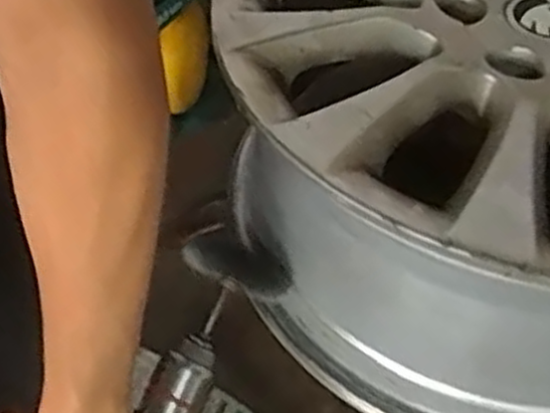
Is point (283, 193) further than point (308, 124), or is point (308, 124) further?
point (283, 193)

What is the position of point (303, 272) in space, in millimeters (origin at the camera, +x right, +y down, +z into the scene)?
(18, 43, 538)

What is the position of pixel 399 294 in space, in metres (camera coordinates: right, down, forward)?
(0.075, 0.052, 0.490)

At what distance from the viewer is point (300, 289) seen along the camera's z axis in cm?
54.6

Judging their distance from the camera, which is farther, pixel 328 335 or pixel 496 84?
pixel 328 335

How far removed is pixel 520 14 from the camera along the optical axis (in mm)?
529

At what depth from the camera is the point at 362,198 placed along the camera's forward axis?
398 mm

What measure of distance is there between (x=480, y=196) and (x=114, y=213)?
18.2cm

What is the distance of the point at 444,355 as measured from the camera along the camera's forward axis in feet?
1.647

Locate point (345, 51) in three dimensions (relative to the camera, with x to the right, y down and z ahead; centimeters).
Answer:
(4.5, -10.0, 49.5)

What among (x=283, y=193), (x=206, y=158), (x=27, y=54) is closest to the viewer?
(x=27, y=54)

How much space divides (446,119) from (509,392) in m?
0.276

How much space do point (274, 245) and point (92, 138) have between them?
0.239m

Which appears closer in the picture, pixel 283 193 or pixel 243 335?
pixel 283 193

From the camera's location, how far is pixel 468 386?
0.508 metres

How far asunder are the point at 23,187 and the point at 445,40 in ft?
0.915

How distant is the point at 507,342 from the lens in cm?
48.4

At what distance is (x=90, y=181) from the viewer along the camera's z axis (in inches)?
14.56

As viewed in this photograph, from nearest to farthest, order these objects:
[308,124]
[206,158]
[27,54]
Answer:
[27,54]
[308,124]
[206,158]

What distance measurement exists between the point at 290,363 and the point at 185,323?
86 mm

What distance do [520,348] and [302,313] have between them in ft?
0.492

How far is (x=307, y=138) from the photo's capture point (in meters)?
0.423

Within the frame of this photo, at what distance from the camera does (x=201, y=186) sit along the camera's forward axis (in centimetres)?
68.5
